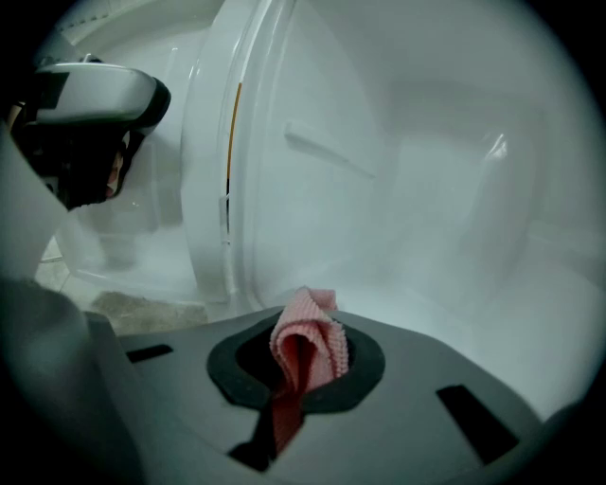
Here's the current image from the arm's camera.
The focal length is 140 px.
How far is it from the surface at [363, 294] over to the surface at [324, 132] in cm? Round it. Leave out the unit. 17
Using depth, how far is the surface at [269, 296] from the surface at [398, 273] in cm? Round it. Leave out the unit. 17
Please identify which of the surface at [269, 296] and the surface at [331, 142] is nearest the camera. surface at [331, 142]
